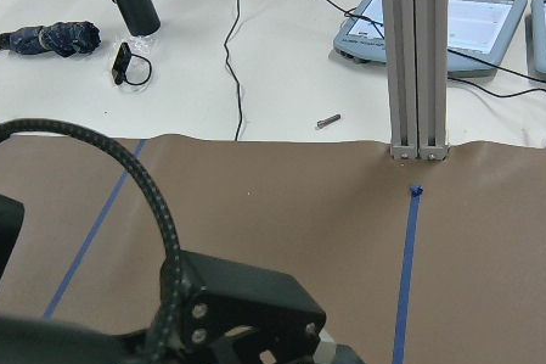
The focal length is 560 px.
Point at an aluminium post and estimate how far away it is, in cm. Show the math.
Location: (417, 28)
Edges: (384, 27), (448, 27)
Apparent size = 448 − 384 = 64 px
True size ≈ 6.1 cm
Distance from the camera = focal length × true size / apparent size = 560 × 6.1 / 64 = 53.4 cm
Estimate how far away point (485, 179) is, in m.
0.660
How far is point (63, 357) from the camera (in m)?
0.187
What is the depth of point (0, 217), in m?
0.245
